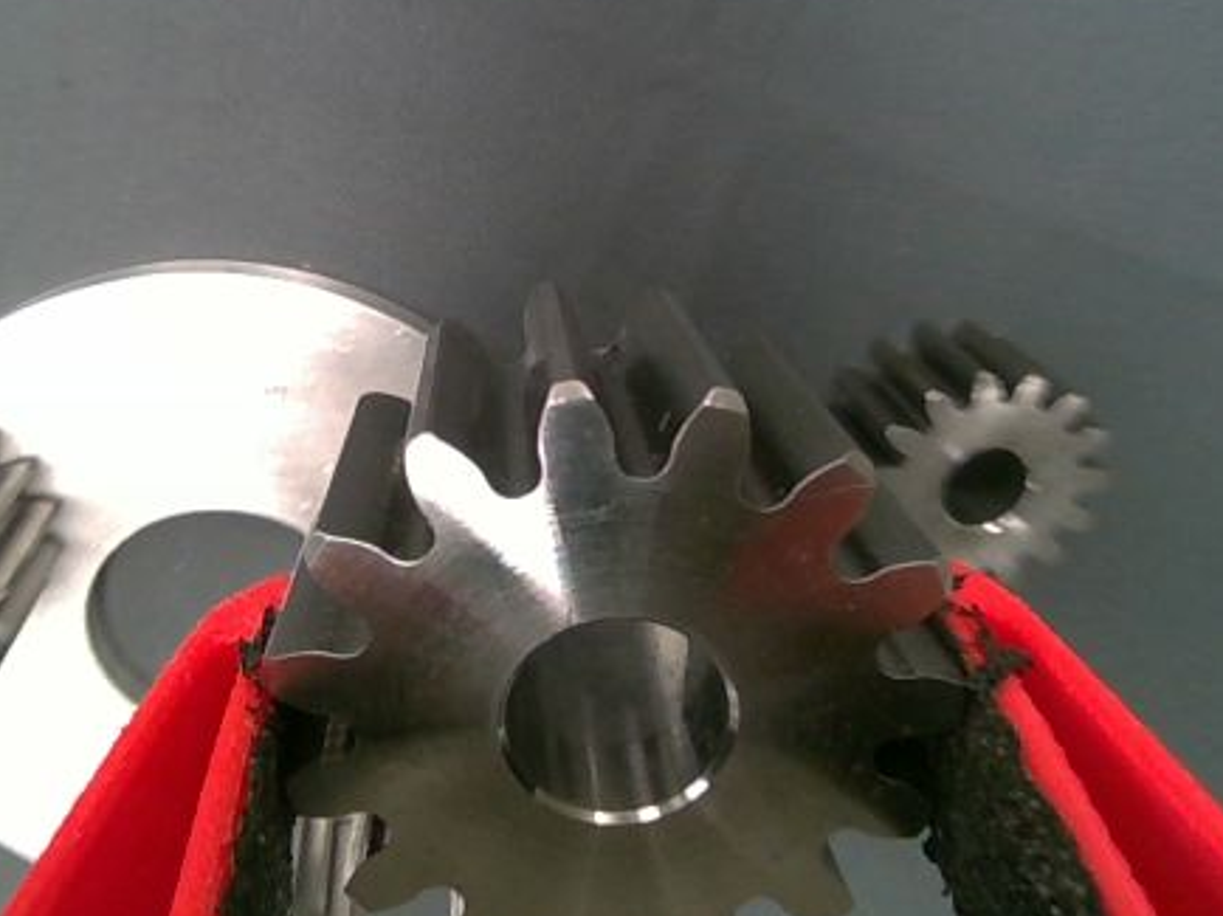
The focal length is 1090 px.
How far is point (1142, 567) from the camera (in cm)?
22.1
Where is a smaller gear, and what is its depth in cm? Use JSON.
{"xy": [987, 452], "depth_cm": 18.3}
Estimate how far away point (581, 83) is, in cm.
17.9
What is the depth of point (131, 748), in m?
0.068
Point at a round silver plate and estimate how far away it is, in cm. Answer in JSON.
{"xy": [181, 387], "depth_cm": 18.2}
